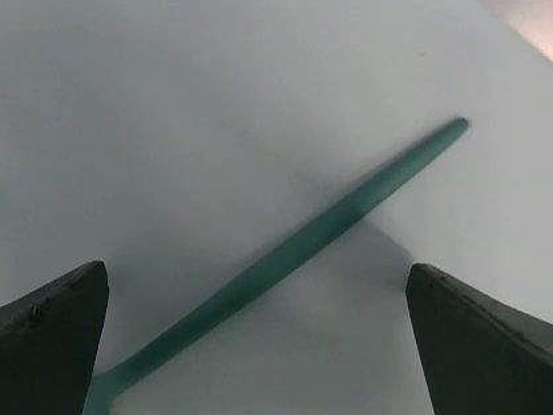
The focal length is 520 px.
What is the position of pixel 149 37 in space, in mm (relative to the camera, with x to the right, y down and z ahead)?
(-37, -49, 151)

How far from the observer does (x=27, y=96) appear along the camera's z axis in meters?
0.152

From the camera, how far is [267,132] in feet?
0.505

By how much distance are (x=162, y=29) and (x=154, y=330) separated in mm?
90

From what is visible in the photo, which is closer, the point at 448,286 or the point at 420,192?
the point at 448,286

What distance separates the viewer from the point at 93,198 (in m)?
0.156

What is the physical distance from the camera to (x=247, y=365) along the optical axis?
0.528ft

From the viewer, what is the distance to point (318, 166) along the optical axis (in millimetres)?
155

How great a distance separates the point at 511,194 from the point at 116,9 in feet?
0.420

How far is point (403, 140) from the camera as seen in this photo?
0.154m

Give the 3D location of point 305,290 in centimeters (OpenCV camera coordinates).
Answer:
(0.9, 2.5, 15.9)

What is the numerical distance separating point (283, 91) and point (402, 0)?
0.138ft

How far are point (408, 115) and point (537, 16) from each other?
0.047m

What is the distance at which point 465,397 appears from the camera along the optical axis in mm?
110

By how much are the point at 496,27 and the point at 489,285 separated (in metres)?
0.076

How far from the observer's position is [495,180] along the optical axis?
0.155 meters

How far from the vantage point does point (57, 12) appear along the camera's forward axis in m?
0.150

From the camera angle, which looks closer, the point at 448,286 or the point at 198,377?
the point at 448,286

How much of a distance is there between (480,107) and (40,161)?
13.1cm

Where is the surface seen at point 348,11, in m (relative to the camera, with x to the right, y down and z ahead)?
(0.021, -0.056, 0.150)
